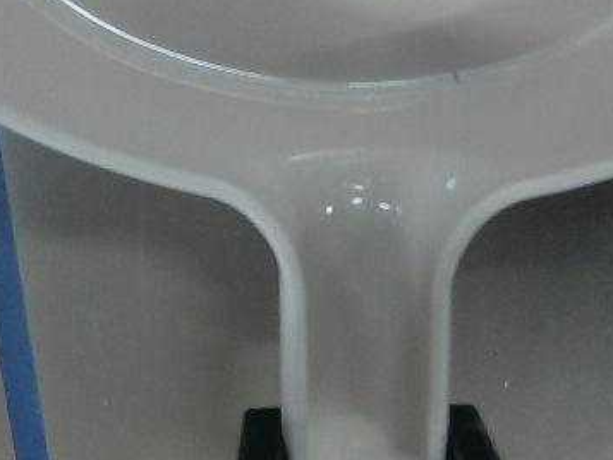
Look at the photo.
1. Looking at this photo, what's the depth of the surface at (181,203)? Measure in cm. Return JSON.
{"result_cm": 21.6}
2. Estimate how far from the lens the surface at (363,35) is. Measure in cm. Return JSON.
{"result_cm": 19.4}
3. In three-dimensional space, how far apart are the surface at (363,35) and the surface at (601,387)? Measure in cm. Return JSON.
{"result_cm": 12.5}
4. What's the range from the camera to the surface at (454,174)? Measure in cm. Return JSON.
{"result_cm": 15.3}
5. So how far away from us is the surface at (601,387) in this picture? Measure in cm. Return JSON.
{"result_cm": 23.4}
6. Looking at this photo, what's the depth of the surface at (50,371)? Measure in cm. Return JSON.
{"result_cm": 23.2}
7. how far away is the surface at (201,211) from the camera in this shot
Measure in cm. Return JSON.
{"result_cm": 21.6}
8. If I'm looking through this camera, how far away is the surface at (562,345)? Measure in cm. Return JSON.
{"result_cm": 23.0}
